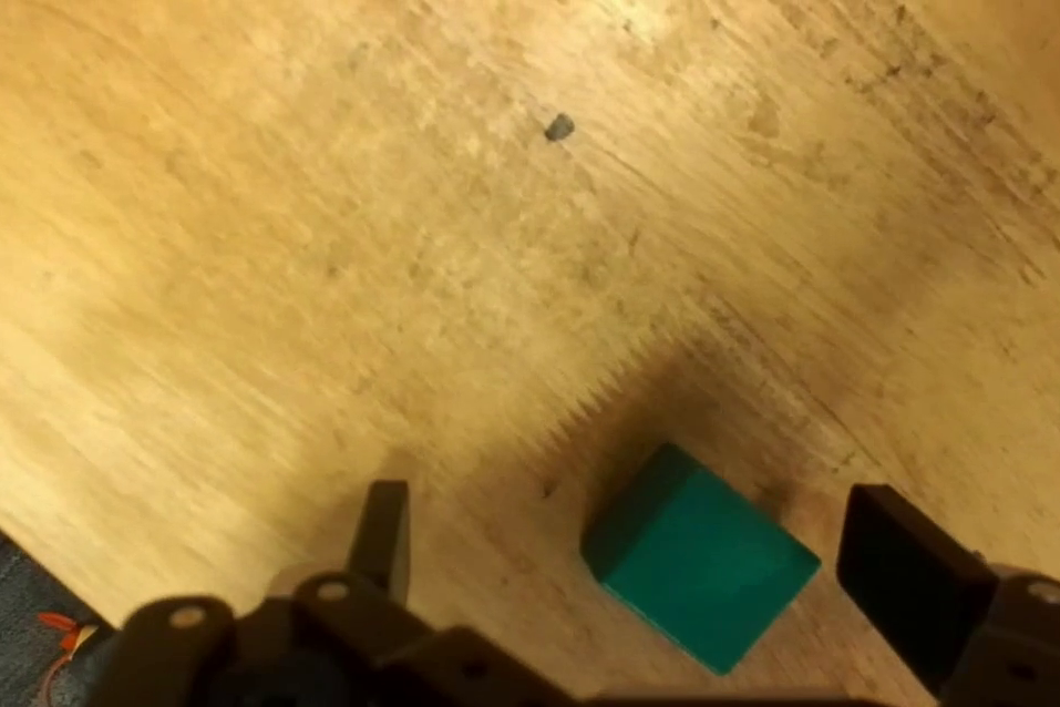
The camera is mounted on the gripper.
[request] How far should the jaws open to grab the block? Use a full sentence.
[reply] To fit around the block, the fingers should spread 1.6 inches.
